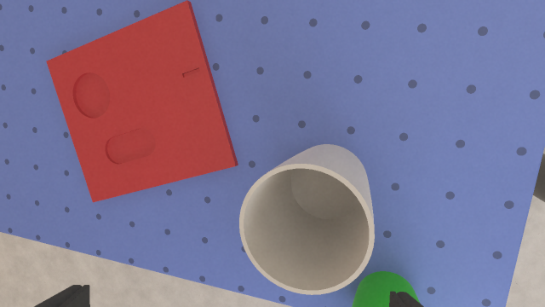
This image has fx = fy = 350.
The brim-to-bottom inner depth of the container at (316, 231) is 131 millimetres.
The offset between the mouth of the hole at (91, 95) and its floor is 5 millimetres.
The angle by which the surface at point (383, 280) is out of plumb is 6 degrees.
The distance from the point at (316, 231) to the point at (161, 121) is 209 millimetres.
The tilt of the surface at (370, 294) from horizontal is 86 degrees.
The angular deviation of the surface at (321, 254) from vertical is 2 degrees.
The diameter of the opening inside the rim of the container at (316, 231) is 85 millimetres.
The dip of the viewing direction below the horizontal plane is 72 degrees.
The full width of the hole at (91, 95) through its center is 53 millimetres.
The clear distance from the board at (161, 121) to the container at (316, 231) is 58 millimetres.
